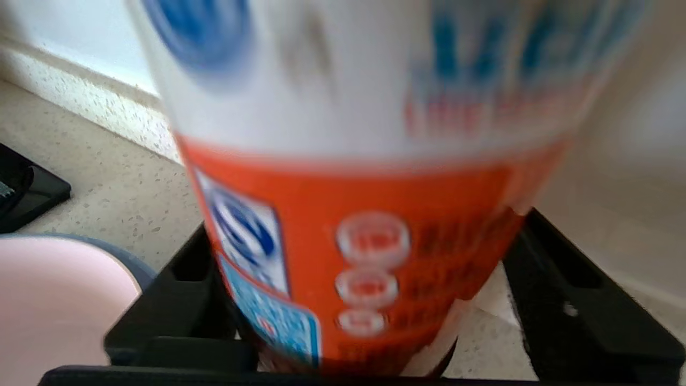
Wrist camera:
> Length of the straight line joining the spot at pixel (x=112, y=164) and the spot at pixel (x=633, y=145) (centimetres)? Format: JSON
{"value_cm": 33.3}
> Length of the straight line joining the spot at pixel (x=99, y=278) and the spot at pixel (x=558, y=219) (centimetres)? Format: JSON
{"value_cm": 22.9}
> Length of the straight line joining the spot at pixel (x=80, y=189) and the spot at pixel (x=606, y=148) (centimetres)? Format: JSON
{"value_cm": 32.2}
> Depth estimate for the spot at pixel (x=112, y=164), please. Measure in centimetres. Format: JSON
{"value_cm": 27.6}
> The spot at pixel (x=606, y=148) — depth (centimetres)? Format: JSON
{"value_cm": 14.8}
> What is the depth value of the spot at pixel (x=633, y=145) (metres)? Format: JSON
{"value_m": 0.142}
